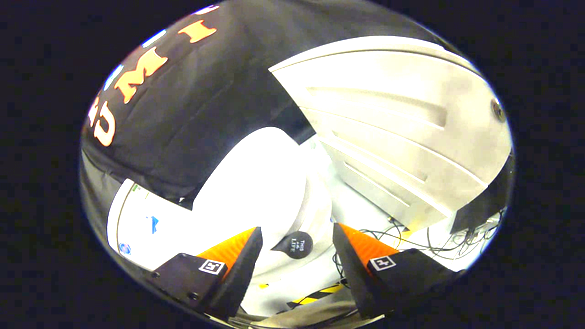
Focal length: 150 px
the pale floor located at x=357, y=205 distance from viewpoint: 50 cm
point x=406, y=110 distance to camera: 10 cm
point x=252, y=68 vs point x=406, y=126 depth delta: 49 cm
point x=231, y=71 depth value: 58 cm
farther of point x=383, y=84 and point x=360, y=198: point x=360, y=198
